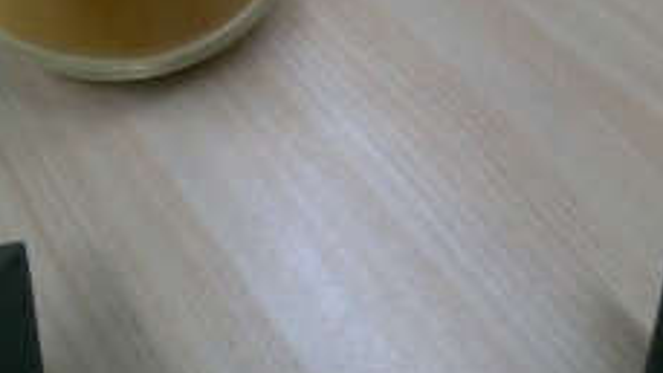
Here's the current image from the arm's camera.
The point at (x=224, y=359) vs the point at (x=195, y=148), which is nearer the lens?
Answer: Going with the point at (x=224, y=359).
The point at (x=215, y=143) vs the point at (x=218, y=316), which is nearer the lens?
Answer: Going with the point at (x=218, y=316).
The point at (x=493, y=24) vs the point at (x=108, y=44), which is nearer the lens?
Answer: Going with the point at (x=108, y=44).
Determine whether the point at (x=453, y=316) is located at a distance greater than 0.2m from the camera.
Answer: nope
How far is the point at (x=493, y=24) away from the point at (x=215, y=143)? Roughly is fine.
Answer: My estimate is 0.08m.
